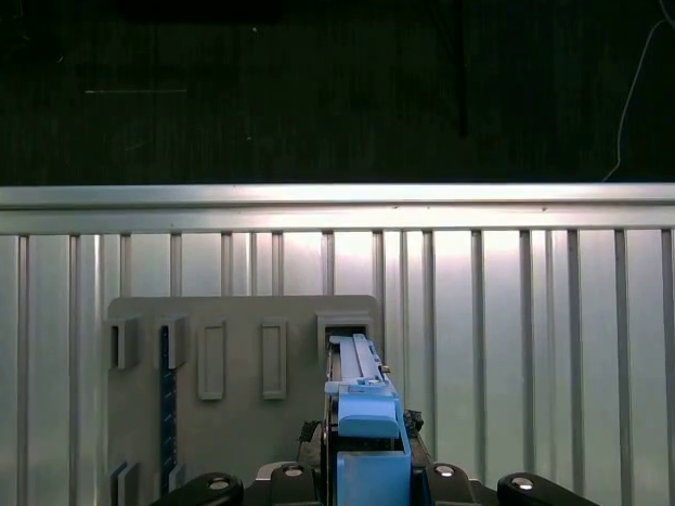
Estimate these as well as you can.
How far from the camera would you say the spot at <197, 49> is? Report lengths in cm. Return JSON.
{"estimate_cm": 115.0}

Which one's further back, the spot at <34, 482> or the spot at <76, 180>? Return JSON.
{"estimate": "spot at <76, 180>"}

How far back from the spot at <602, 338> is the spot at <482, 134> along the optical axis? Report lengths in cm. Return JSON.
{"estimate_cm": 84.0}

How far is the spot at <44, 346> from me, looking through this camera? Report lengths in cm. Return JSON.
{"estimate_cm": 32.5}

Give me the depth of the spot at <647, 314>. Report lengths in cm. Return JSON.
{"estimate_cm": 34.9}

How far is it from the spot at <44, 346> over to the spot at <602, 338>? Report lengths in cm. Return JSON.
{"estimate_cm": 44.2}

